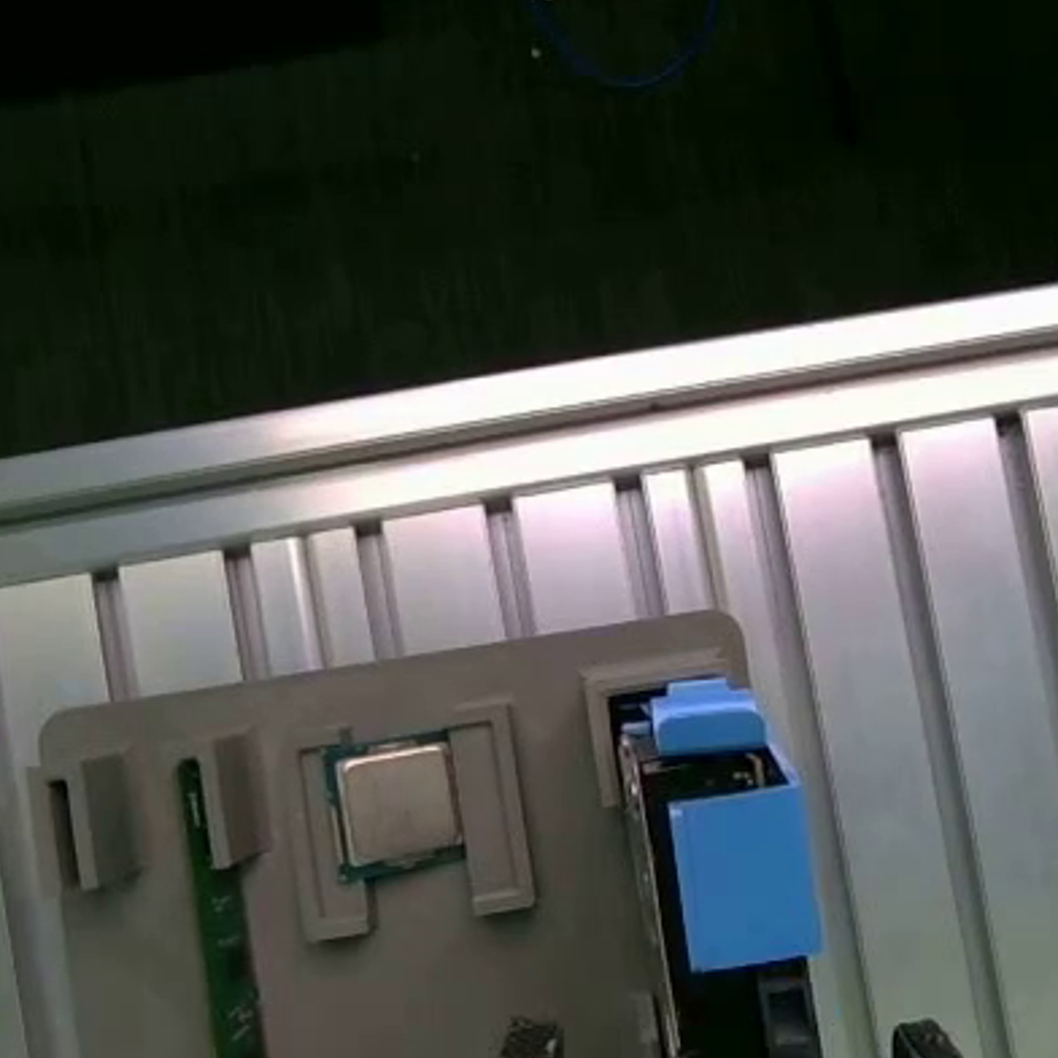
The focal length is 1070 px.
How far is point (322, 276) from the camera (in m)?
1.120
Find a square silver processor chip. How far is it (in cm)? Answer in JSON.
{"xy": [395, 789], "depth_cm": 30.0}
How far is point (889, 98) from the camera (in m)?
1.156
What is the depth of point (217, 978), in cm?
28.5
